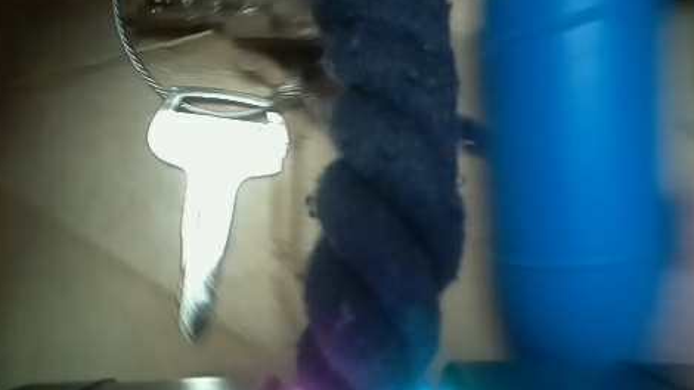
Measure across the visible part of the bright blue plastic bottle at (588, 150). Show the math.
True span ~ 3.2 cm
Opposite edges: (489, 150), (657, 150)
Span in the image = 657 - 489 = 168 px
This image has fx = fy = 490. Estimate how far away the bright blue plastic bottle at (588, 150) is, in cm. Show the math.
Depth = focal length * true span / span in the image = 490 * 3.2 / 168 = 9.3 cm
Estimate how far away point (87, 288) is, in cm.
11.5
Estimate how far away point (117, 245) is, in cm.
11.5
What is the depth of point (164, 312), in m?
0.114
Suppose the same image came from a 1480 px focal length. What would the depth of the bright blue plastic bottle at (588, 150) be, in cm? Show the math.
Depth = focal length * true span / span in the image = 1480 * 3.2 / 168 = 28.2 cm
